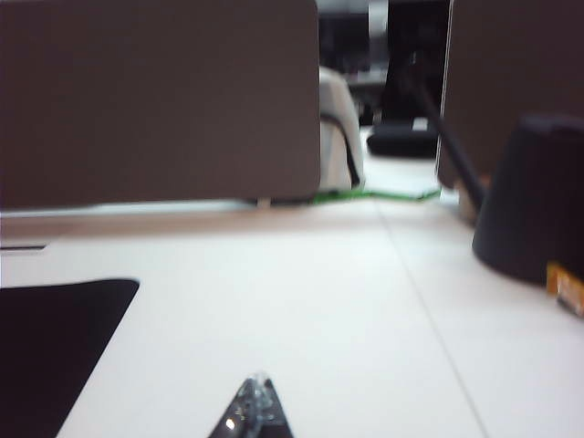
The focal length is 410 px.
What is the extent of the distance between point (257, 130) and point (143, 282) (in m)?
0.302

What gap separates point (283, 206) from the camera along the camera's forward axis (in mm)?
749

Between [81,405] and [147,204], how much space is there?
48.2 centimetres

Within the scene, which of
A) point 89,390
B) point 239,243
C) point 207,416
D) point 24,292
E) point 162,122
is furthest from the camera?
point 162,122

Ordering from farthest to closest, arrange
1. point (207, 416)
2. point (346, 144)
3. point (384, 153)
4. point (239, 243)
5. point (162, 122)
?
point (384, 153), point (346, 144), point (162, 122), point (239, 243), point (207, 416)

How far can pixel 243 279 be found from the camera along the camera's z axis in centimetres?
51.6

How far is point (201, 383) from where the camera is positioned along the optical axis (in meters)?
0.356

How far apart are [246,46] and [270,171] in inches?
7.79

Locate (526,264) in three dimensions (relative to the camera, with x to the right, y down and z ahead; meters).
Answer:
(0.265, 0.054, 0.483)

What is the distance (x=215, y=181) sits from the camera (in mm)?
714

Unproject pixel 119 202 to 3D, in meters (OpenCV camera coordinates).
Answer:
(-0.311, -0.027, 0.732)

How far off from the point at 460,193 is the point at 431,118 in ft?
0.424

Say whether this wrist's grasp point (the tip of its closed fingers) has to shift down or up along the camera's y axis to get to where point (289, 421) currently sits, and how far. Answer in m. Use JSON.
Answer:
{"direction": "down", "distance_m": 0.118}

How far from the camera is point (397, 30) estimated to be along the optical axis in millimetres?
2824

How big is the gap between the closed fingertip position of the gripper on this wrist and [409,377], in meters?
0.298

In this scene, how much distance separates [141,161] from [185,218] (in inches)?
4.72

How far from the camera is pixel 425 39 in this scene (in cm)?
273.8

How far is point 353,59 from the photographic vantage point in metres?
3.662

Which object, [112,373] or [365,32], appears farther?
[365,32]

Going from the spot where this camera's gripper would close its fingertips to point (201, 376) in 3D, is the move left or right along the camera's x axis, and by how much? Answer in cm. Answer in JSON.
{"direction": "left", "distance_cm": 7.5}

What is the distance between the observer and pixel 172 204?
2.549 ft

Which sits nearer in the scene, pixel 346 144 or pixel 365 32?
pixel 346 144

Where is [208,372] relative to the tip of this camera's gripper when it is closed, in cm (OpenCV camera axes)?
(-6.9, 10.0, 27.2)

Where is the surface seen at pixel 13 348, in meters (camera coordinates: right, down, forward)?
(-0.274, 0.126, 0.401)

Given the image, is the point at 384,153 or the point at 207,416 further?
the point at 384,153

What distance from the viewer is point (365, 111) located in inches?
139.68

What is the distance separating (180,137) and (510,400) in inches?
22.68
